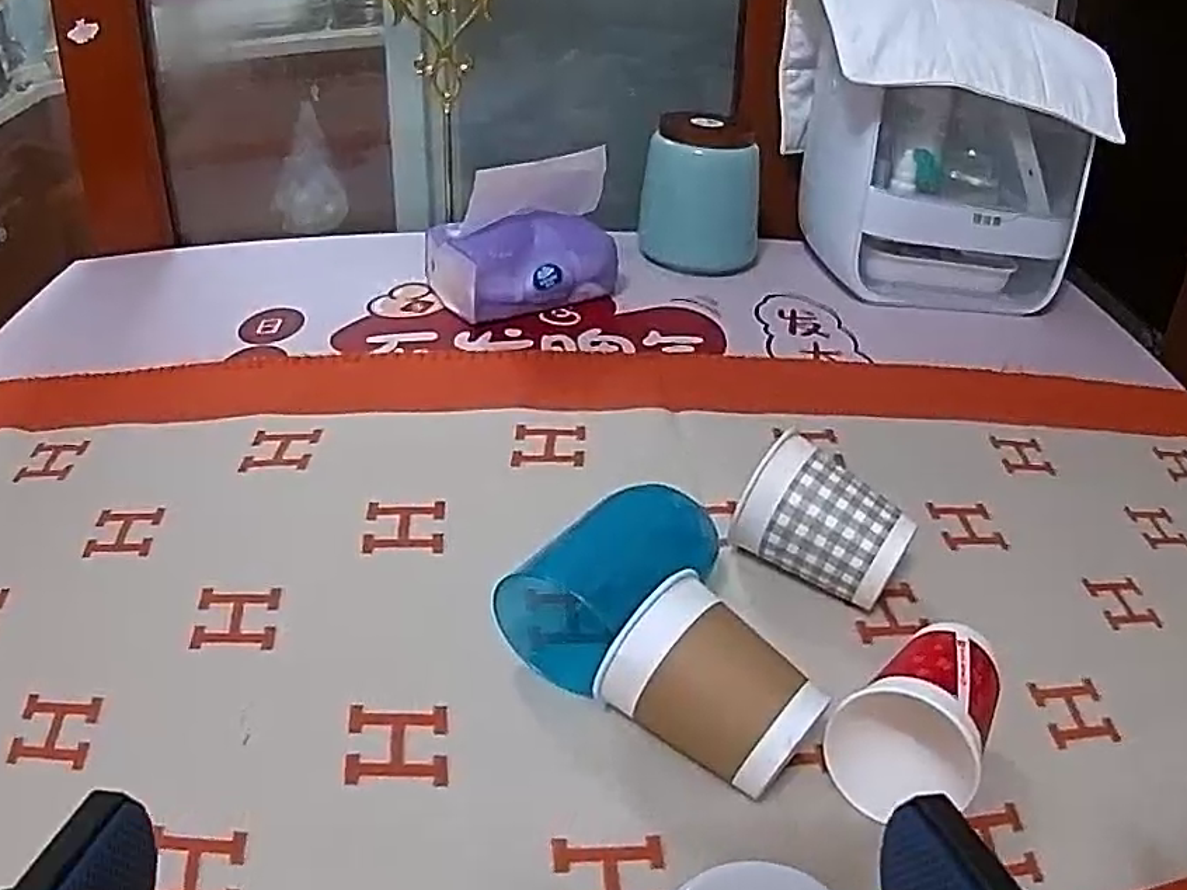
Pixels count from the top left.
The distance from the camera to the purple tissue box @ x=524, y=261 is 0.662 m.
The distance between the lens and the teal canister is 0.683 m.
End to end, the purple tissue box @ x=524, y=261 spans about 0.157 m.
Edge to edge, the brown paper cup @ x=688, y=667 spans 0.059 m.
From the lens, the brown paper cup @ x=688, y=667 is about 0.340 m away.
The span of the brown paper cup @ x=688, y=667 along its longest direction is 0.084 m.
